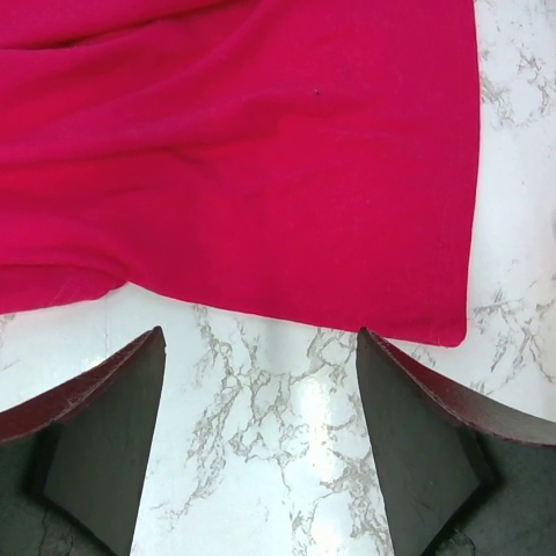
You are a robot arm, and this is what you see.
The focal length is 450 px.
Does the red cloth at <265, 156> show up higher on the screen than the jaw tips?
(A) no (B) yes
(B) yes
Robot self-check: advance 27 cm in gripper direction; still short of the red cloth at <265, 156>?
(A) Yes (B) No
(B) No
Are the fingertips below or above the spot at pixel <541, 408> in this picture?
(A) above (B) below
(A) above
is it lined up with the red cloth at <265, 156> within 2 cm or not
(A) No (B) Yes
(A) No
